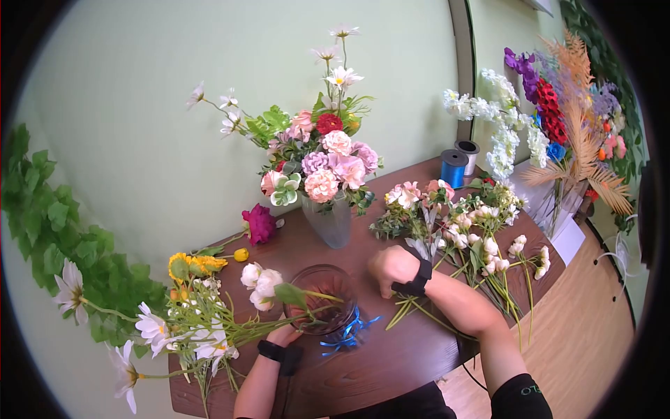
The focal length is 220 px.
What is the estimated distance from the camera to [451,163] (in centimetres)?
51.7

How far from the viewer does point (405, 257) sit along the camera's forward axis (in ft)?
1.070

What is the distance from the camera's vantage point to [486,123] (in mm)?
602

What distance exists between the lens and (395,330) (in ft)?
1.220

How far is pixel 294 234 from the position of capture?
0.638 metres

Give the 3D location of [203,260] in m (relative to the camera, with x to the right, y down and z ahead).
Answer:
(-0.383, 0.145, 0.568)

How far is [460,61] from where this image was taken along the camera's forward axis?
466 mm

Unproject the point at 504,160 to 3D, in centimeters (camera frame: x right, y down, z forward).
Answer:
(53.7, -16.1, 46.9)

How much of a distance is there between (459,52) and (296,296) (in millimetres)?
804

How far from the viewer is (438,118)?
2.034ft

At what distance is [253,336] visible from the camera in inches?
6.92

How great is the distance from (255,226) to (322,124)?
1.328ft

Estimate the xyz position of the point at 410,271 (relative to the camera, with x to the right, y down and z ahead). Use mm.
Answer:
(129, 92, 311)

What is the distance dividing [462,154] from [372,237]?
0.376m

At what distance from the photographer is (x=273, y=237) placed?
64.1 cm

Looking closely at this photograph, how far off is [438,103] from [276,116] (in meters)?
0.555
